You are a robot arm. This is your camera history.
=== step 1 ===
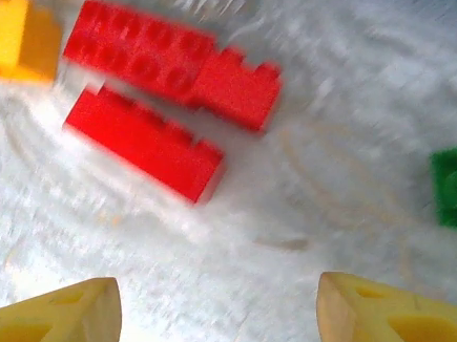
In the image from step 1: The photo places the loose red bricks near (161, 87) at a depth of 6.7 inches.
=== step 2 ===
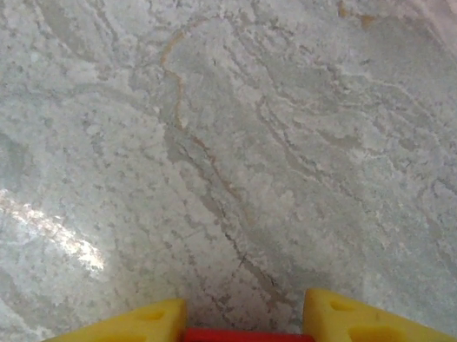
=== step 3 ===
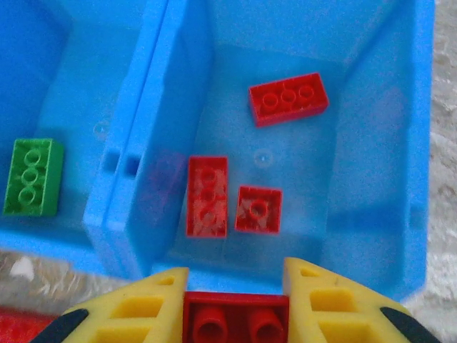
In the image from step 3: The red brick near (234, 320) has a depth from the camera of 2.9 inches.
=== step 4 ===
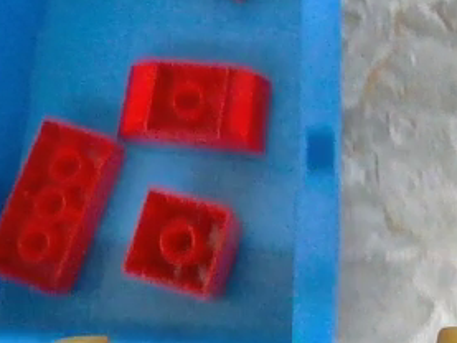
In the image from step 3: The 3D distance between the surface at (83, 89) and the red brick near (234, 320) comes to 10.7 inches.
